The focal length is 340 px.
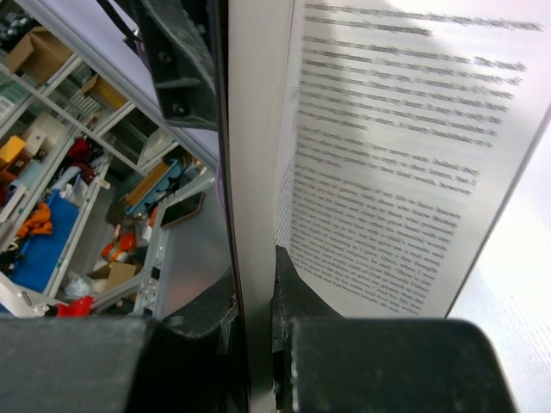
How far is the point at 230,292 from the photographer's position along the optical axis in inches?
3.61

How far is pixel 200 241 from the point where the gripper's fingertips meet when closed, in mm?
701

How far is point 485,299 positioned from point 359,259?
1.019 feet

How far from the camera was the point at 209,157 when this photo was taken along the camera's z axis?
91.0 cm

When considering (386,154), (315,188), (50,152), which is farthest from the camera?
(50,152)

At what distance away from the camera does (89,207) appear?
1984 millimetres

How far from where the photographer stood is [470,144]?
0.440 feet

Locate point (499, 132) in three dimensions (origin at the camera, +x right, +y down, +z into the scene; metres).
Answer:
(0.084, -0.029, 0.127)

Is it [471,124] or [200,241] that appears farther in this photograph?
[200,241]

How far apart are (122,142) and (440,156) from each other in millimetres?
2587

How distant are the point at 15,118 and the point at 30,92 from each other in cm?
17.7

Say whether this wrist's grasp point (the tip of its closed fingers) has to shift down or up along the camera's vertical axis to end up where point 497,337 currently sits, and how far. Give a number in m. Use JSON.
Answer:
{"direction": "down", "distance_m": 0.124}

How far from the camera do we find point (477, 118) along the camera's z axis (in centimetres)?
12.9

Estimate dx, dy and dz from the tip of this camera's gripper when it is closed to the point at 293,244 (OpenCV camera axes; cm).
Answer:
(1.5, 0.2, 5.0)

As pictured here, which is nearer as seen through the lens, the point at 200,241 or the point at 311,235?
the point at 311,235

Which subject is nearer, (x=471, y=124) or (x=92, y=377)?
(x=92, y=377)

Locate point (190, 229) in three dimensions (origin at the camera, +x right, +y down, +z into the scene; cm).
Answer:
(-22.3, 5.2, 88.1)

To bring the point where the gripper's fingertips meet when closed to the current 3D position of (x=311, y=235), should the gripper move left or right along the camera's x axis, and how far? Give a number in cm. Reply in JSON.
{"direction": "right", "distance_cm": 2.4}

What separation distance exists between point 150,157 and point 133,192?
26.0 centimetres

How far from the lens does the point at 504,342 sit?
36.9cm

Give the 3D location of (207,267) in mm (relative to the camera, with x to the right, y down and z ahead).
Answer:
(-154, 128, 751)

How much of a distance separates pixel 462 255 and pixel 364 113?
0.079 meters

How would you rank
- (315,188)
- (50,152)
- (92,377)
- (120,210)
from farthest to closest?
(120,210)
(50,152)
(315,188)
(92,377)

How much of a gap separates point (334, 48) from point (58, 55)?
217.1cm

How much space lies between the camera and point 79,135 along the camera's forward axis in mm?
2139

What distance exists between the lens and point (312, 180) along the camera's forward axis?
17.4 cm

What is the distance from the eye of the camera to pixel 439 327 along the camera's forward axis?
3.3cm
